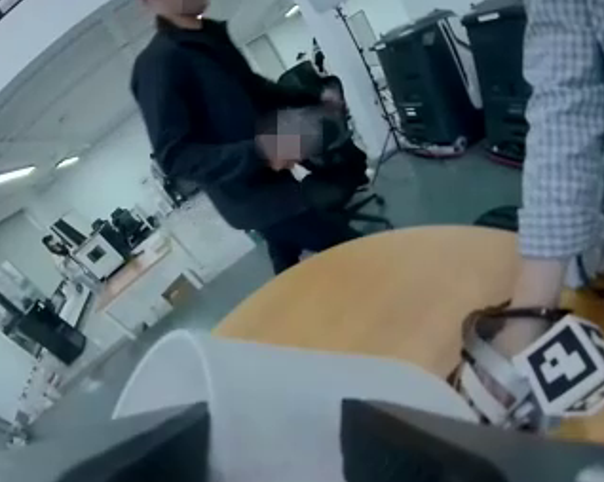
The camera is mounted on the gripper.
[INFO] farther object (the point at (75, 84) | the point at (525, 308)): the point at (75, 84)
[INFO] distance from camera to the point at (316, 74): 5.1 feet
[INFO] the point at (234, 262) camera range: 8.7 feet
